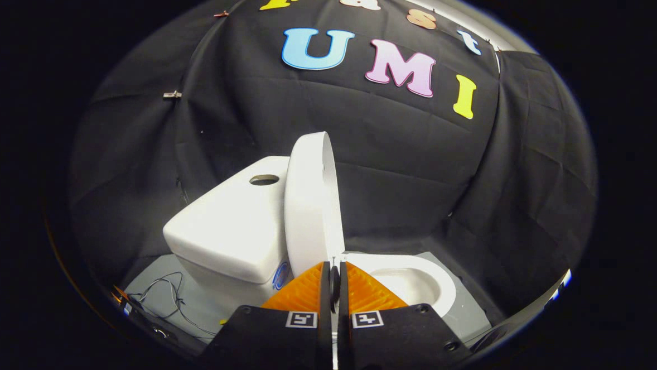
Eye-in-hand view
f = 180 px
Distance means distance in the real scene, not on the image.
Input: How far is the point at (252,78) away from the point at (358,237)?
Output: 1132 mm
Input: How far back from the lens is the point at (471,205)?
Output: 921 mm
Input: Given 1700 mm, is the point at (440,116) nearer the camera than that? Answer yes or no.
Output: Yes
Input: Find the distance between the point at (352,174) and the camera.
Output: 860 mm
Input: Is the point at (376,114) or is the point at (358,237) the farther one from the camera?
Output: The point at (358,237)
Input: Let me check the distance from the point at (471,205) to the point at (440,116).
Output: 688 mm
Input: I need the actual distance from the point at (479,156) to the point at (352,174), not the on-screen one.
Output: 833 mm
